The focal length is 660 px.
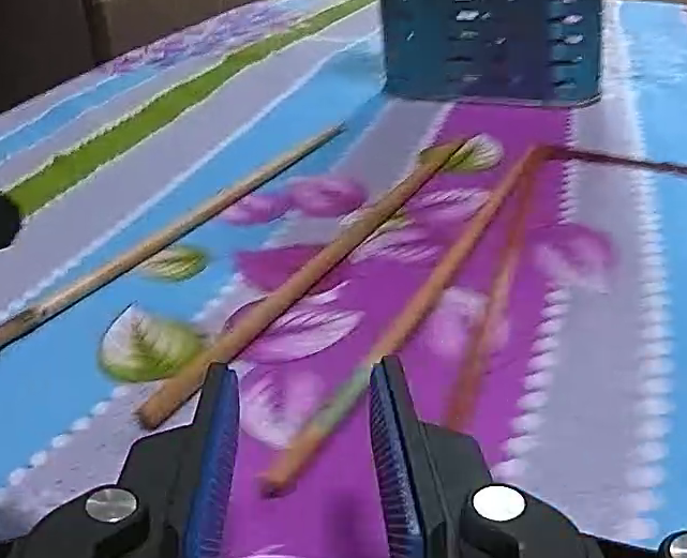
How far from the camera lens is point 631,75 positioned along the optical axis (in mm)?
423

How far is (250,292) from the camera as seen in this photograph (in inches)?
9.50

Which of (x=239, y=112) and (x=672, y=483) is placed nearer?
(x=672, y=483)

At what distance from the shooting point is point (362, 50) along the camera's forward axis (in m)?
0.525

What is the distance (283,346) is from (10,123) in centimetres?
37.7

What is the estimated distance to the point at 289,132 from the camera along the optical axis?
38.1 centimetres

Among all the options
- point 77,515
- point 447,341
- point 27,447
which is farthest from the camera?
point 447,341

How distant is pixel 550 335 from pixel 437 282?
4.5cm

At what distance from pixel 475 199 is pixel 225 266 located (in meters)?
0.113

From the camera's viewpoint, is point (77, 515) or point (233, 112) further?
point (233, 112)

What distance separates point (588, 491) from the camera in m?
0.152

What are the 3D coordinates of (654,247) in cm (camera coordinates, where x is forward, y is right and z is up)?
(24.1, 12.3, 1.0)

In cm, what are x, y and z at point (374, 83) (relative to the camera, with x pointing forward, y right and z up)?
(45.0, 2.3, 13.7)

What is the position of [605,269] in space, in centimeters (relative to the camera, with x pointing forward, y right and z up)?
(23.3, 9.7, 0.2)

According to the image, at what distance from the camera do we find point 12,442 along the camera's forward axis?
179mm

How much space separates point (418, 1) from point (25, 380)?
31.0cm

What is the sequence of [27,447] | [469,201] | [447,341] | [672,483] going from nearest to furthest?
1. [672,483]
2. [27,447]
3. [447,341]
4. [469,201]

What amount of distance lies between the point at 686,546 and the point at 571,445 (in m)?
0.095

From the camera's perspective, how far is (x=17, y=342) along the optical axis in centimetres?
22.2

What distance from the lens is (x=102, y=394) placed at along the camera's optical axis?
0.197m

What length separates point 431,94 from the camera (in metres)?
0.407

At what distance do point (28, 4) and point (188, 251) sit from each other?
0.836 meters

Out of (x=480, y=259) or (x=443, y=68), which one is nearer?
(x=480, y=259)
